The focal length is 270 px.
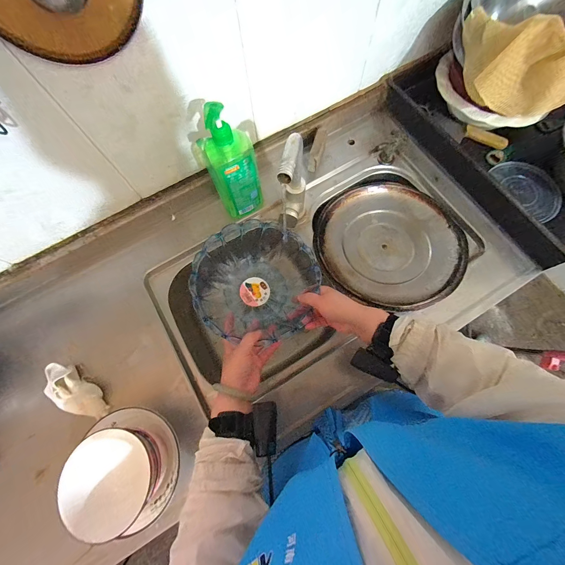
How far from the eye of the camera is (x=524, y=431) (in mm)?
235

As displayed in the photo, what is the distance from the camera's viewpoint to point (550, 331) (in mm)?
1250

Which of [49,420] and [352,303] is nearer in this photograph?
[352,303]

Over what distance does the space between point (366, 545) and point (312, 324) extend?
1.139ft

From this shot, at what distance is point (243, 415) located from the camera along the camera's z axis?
402 millimetres

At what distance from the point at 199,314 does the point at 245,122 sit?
0.41m

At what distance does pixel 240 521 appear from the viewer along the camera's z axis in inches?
12.20

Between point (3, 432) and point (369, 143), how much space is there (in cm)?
103.6

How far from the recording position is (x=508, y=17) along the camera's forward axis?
1.794 ft

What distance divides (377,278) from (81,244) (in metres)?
0.66

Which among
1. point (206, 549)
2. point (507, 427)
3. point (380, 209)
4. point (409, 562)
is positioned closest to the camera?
point (409, 562)

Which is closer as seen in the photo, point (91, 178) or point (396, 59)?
point (91, 178)

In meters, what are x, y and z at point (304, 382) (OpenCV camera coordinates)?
(0.045, 0.204, 0.549)

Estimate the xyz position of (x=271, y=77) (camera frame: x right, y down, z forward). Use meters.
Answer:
(-0.023, -0.422, 0.555)

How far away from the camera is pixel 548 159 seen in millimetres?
684

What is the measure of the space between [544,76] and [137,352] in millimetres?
924

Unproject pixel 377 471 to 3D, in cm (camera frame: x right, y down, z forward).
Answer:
(7.4, 14.7, 21.0)

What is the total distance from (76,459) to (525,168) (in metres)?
1.06

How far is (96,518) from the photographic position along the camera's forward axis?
38.7cm

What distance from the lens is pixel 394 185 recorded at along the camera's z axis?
0.68 m

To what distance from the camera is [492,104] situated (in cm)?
52.4

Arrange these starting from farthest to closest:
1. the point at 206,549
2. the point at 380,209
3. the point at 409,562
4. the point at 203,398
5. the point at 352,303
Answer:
the point at 380,209, the point at 203,398, the point at 352,303, the point at 206,549, the point at 409,562
